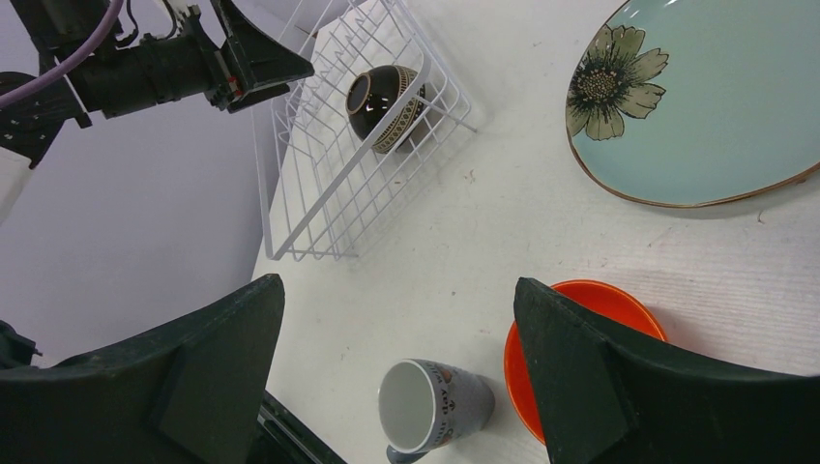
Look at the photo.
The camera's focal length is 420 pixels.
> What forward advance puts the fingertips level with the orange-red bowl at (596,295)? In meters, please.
About 0.064 m
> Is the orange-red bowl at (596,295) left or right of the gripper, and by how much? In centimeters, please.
Right 12.9 cm
